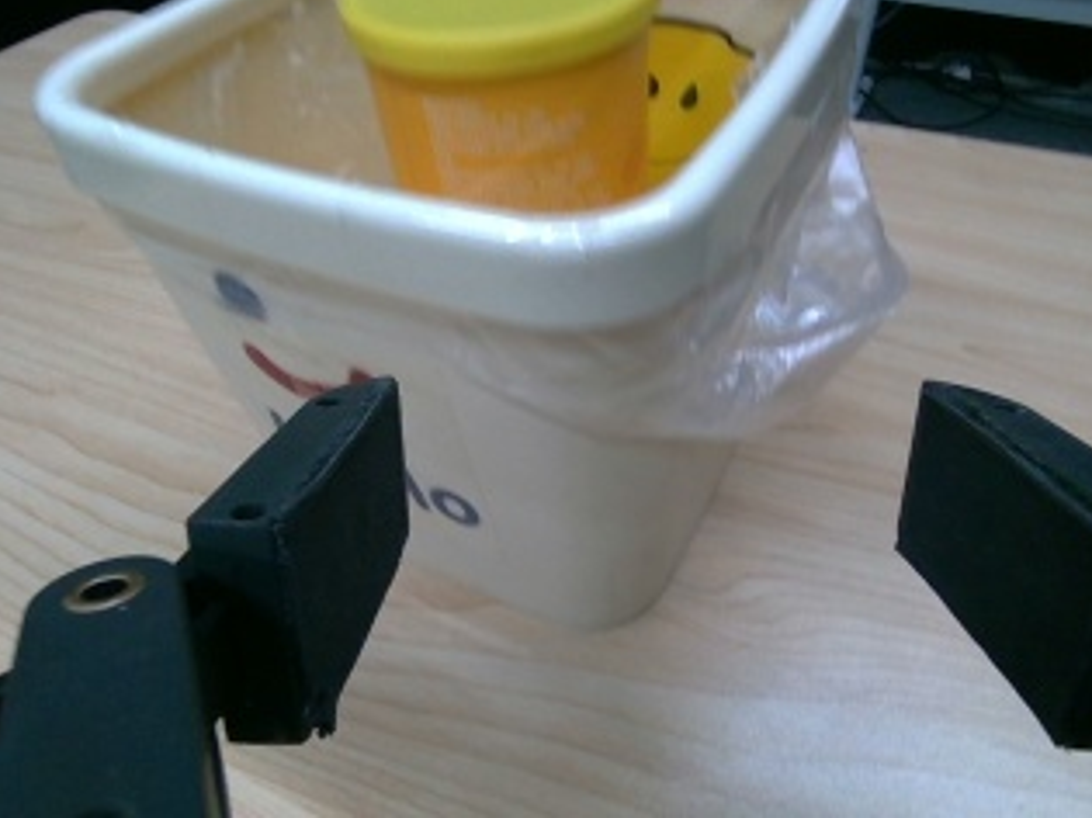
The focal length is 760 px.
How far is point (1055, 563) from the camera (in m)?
0.074
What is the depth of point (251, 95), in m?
0.212
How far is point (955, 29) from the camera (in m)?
1.806
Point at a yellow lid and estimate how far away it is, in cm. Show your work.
Location: (431, 29)
Edges: (351, 32), (636, 32)
Span in the image = 636 - 351 = 285 px
True span ≈ 5.7 cm
Depth = focal length × true span / span in the image = 760 × 5.7 / 285 = 15.2 cm
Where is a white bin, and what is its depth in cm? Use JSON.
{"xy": [334, 275], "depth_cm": 13.8}
